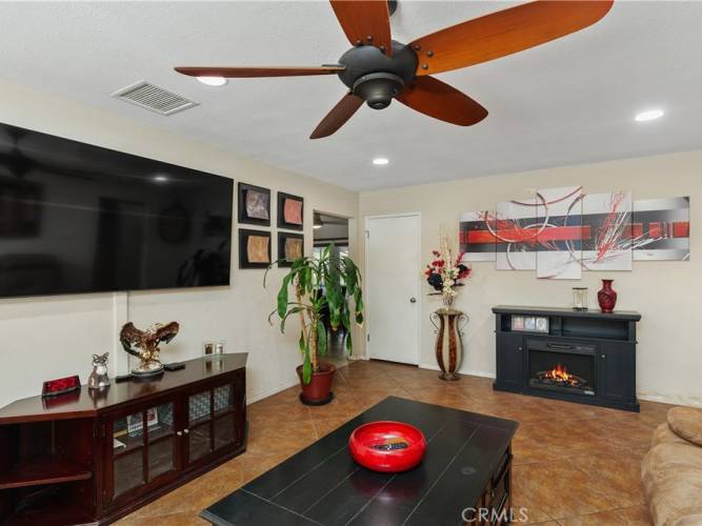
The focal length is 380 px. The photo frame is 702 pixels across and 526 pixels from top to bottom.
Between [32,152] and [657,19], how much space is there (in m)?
3.33

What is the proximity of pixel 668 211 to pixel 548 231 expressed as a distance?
1067 mm

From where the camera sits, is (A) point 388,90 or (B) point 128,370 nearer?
(A) point 388,90

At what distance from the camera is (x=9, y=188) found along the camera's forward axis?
2146 mm

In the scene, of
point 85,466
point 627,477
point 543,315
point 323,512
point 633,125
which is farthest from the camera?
point 543,315

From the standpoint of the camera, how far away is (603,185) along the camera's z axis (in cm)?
398

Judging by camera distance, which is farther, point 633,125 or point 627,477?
point 633,125

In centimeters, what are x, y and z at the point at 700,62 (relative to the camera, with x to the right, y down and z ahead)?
(188, -108, 201)

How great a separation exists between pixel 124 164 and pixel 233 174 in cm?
105

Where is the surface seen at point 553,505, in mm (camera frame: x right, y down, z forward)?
(1167, 1399, 2161)

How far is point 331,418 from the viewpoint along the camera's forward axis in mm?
3431

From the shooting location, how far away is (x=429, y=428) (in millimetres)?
2016

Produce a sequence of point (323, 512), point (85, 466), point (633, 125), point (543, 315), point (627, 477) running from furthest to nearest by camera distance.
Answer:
point (543, 315)
point (633, 125)
point (627, 477)
point (85, 466)
point (323, 512)

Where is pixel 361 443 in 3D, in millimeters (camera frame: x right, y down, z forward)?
(49, 830, 1729)

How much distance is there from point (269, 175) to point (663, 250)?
4.07 metres

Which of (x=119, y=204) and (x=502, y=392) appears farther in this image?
(x=502, y=392)

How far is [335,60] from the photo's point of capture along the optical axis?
1.99 metres

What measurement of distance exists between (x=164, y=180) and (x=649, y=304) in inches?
185

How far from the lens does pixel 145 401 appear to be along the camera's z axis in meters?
2.24

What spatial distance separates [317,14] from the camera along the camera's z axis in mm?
1624

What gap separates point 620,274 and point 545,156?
1.49 meters

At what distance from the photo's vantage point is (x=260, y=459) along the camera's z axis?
8.96ft

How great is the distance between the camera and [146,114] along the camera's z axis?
8.89ft
